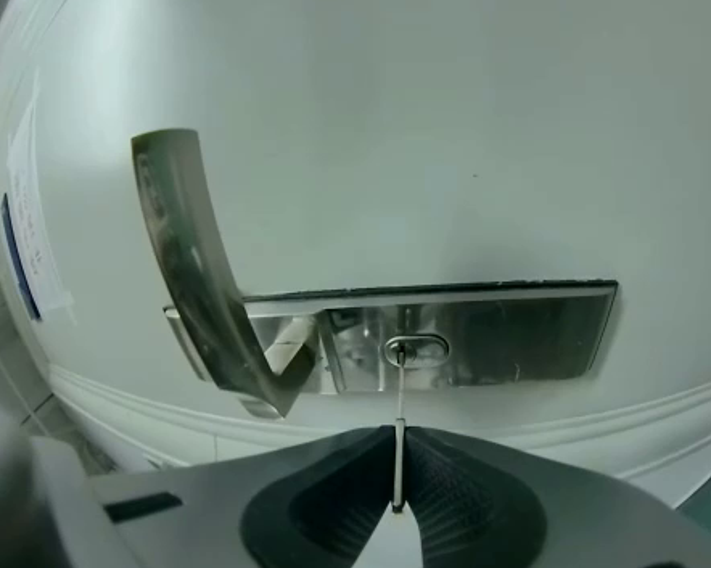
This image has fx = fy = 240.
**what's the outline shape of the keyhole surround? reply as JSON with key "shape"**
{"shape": "oval"}

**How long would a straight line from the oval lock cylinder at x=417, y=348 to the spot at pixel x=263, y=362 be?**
8.5 cm

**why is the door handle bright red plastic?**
It isn't red plastic; the handle is shiny silver-coloured metal.

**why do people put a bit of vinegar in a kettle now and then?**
The mild acid dissolves the limescale that builds up from hard water.

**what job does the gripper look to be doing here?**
Working a key in a door lock

